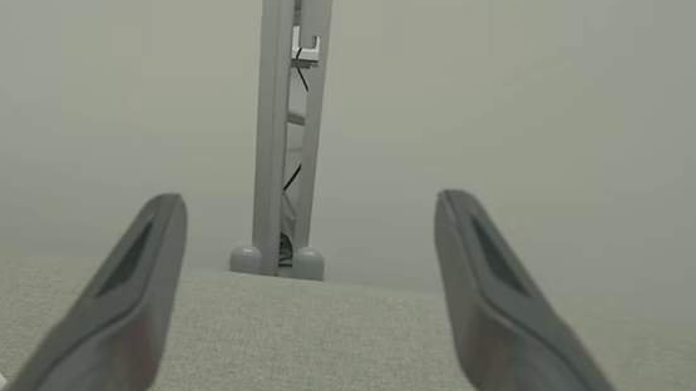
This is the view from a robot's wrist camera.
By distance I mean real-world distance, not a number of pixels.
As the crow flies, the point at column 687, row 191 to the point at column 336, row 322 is 19in.
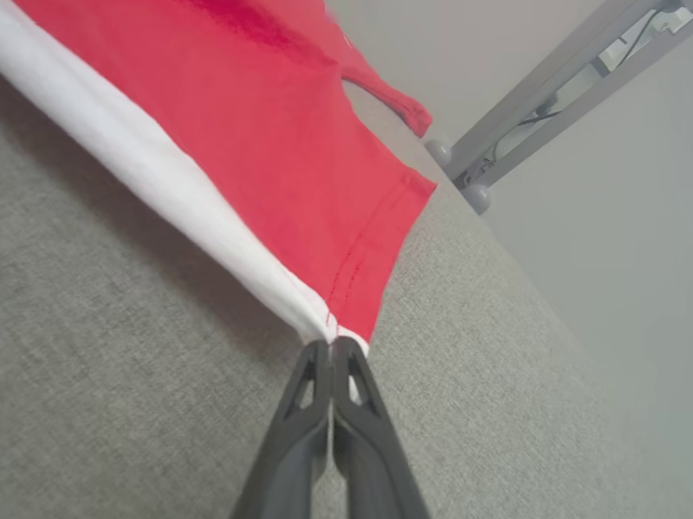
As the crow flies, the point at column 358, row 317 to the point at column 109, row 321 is 3in.
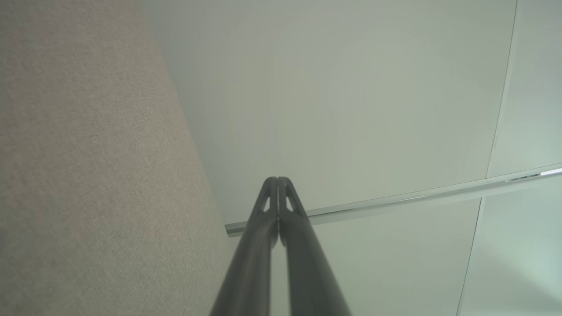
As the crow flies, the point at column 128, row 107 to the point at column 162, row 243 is 6in.
